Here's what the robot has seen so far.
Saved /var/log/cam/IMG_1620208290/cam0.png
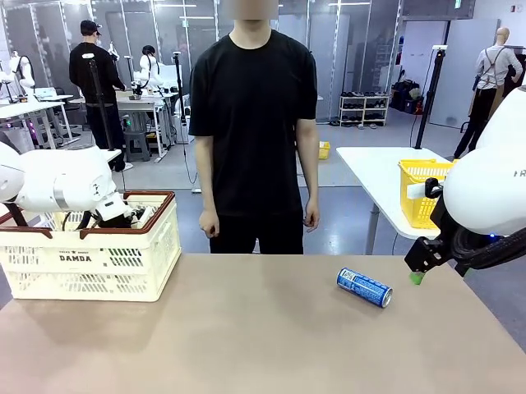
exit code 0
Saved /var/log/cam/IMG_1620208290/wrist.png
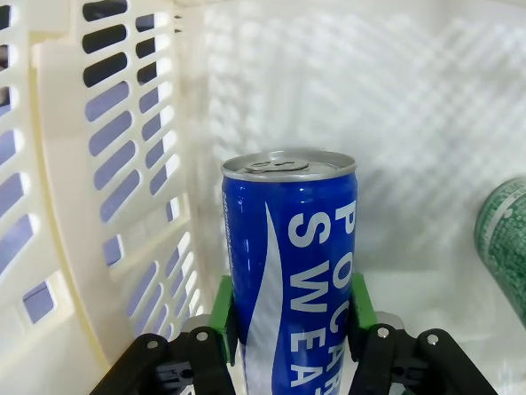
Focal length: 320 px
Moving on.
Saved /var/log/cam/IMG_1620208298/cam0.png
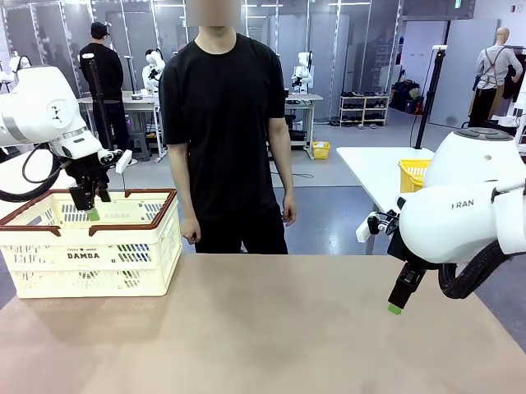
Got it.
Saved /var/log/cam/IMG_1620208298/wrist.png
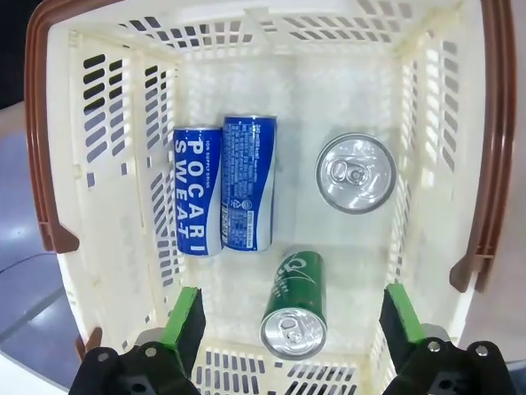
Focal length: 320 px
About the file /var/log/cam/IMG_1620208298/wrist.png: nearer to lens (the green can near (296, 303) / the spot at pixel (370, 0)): the spot at pixel (370, 0)
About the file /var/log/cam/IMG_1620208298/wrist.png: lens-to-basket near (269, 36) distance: 242 mm
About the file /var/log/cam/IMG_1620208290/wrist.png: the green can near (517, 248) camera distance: 100 mm
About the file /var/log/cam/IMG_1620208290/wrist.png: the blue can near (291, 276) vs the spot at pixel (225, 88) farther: the spot at pixel (225, 88)
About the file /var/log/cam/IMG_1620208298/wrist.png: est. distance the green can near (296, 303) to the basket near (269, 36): 215 mm
